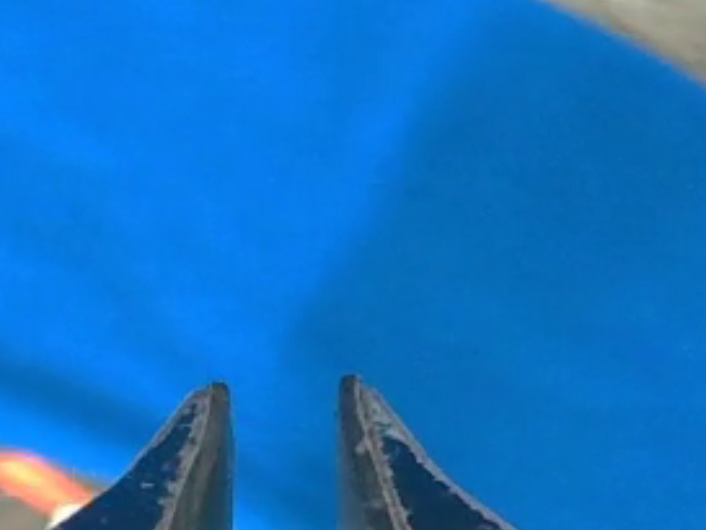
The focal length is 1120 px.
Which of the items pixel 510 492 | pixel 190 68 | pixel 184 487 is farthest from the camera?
pixel 510 492

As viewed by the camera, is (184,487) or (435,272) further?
(435,272)

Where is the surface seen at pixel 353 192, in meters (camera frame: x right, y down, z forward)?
(0.000, -0.012, 0.187)

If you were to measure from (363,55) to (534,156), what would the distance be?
0.034 m

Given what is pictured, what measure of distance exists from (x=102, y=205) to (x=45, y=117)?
0.054 ft

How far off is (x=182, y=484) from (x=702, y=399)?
0.410 ft

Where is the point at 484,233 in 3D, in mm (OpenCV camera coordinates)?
(22, -5, 192)

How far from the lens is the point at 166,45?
0.582 feet

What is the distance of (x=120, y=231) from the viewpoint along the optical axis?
0.595ft

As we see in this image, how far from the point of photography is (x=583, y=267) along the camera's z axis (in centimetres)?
19.5

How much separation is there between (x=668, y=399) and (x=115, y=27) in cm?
11.5

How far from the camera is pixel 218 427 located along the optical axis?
128 mm

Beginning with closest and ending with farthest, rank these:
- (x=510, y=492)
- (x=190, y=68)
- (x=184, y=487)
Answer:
(x=184, y=487), (x=190, y=68), (x=510, y=492)

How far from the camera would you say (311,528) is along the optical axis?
0.197m

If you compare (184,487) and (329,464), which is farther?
(329,464)

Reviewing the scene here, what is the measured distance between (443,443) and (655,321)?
43mm

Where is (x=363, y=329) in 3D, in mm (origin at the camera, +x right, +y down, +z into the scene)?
(2, 11, 191)

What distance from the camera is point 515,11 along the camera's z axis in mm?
186

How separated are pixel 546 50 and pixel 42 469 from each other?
0.364 ft

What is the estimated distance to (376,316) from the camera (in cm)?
19.1

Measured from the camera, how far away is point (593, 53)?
0.190 m

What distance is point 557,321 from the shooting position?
0.197m
